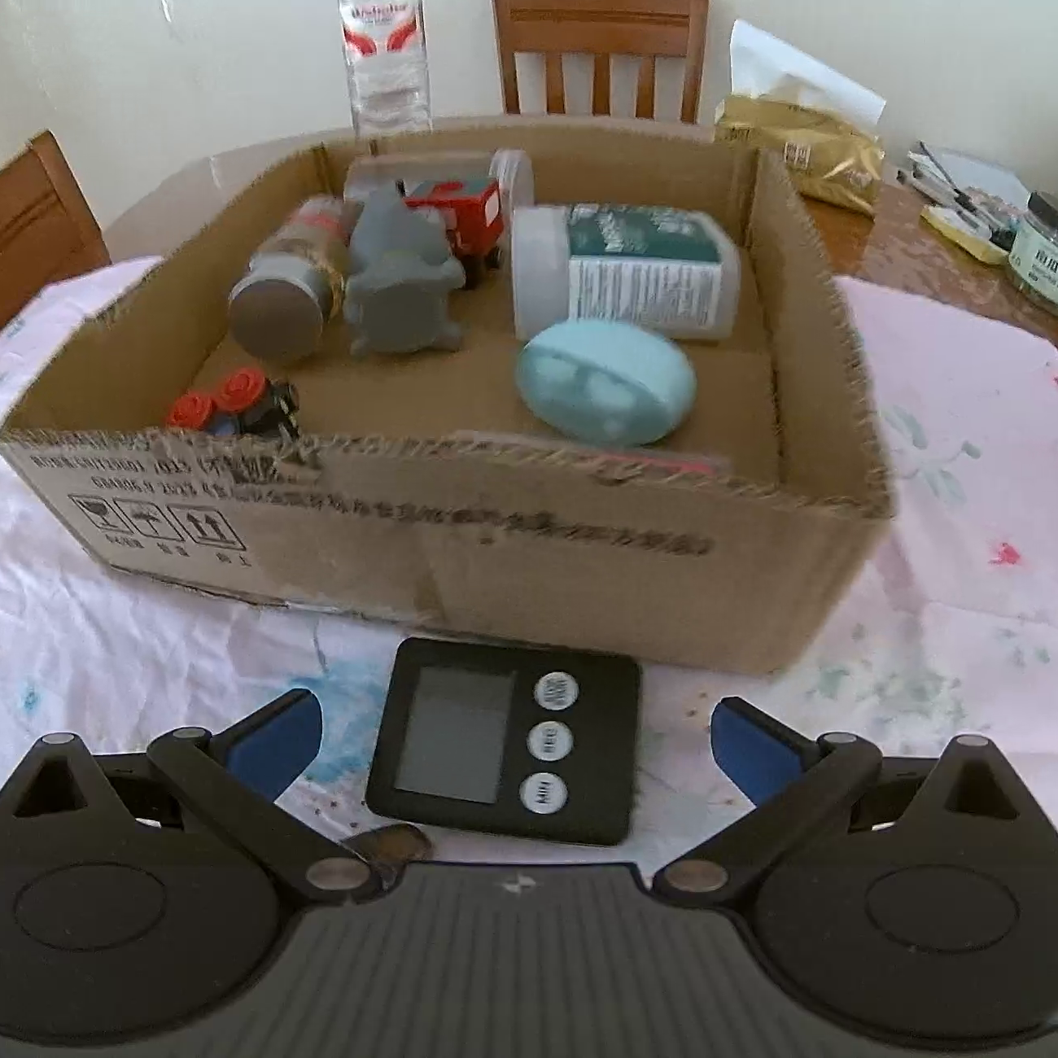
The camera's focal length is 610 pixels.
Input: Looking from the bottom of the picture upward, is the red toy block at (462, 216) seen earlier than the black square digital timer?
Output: No.
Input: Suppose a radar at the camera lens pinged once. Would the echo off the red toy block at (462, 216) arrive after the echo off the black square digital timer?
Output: Yes.
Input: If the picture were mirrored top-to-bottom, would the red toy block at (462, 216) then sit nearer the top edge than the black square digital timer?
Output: No.
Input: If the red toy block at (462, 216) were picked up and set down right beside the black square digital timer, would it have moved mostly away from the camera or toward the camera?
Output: Toward the camera.
